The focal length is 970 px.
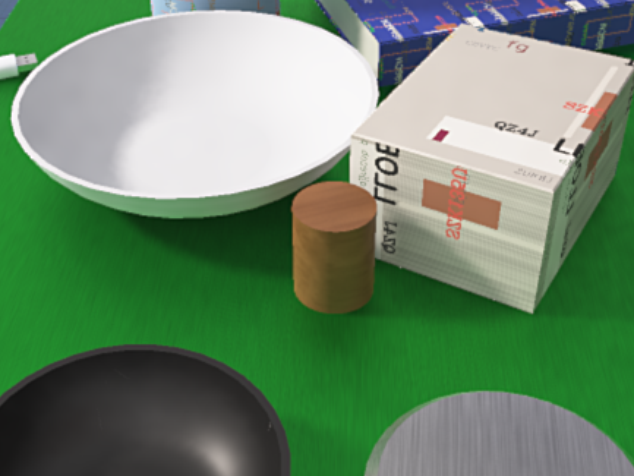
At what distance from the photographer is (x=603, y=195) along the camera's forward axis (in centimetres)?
46.7

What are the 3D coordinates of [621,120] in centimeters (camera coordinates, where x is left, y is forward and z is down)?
(-13.5, 44.7, -5.2)

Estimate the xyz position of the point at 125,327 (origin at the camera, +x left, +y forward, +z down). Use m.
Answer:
(0.079, 0.396, 0.037)

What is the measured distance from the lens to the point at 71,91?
50.2cm

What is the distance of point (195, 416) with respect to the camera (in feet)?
1.129

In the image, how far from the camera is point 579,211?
42.5 centimetres

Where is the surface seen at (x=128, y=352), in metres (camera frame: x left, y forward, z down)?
(0.068, 0.344, 0.041)

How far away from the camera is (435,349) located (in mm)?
388

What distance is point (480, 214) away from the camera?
0.388m

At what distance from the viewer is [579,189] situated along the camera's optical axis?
16.09 inches

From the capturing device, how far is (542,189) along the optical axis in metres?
0.368

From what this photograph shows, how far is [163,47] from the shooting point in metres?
0.534
